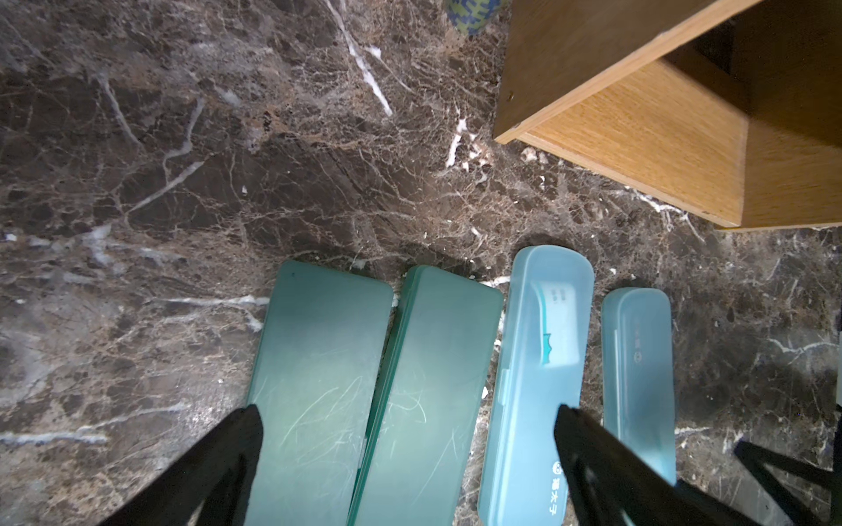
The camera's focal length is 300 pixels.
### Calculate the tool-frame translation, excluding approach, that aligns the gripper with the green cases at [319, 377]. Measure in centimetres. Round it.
left: 5cm, then down: 5cm

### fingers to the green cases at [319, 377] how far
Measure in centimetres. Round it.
9cm

